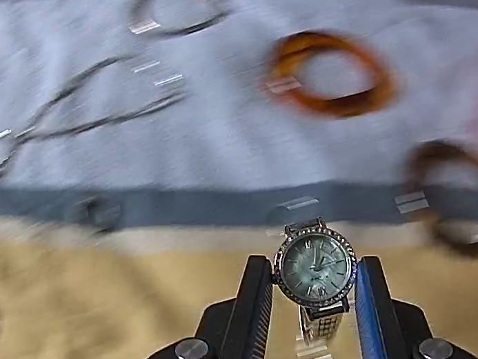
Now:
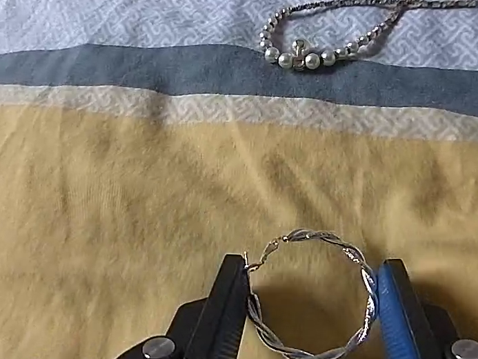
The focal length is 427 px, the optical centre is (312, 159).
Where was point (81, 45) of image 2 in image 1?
out of view
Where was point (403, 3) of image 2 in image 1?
[22, 137]
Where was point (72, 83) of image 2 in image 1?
out of view
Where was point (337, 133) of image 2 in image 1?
out of view
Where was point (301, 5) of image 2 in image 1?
out of view
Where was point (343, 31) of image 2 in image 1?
out of view
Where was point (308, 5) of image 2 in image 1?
out of view
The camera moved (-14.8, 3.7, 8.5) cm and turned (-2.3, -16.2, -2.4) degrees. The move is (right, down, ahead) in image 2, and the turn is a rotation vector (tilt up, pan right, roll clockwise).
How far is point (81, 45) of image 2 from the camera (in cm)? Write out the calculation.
Match in image 1: out of view, so can't triangulate
Estimated depth ≈ 17.7 cm
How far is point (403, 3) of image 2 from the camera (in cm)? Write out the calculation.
Match in image 1: (22, 137)
Lens distortion: too large to triangulate
Estimated depth ≈ 17.9 cm
